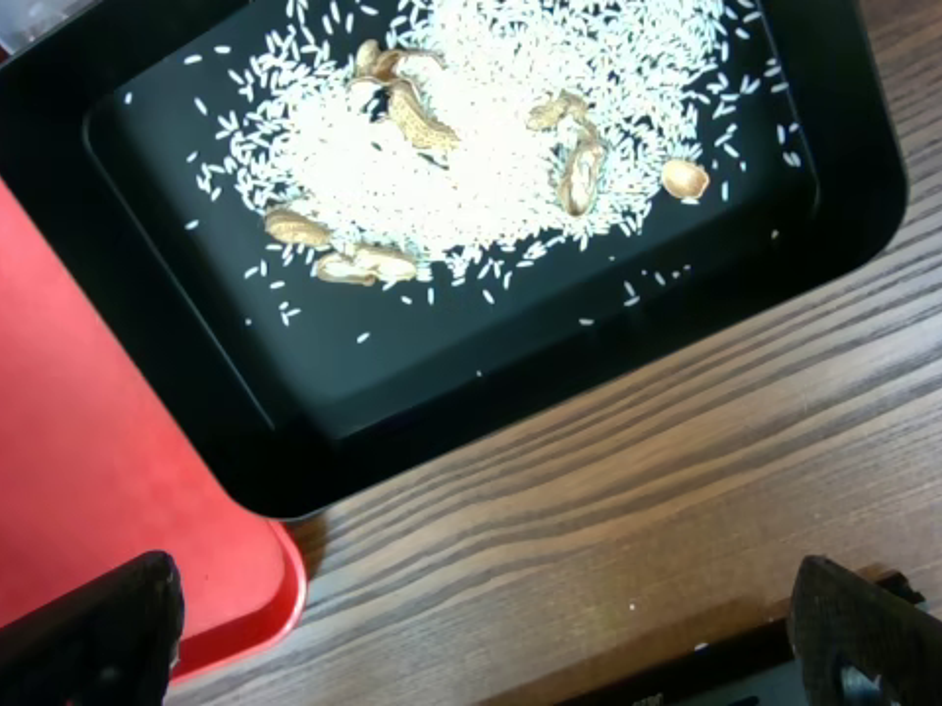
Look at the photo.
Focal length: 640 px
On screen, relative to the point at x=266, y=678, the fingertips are higher.
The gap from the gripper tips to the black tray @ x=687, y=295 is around 187 mm.
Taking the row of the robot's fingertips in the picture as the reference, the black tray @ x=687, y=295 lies above it.
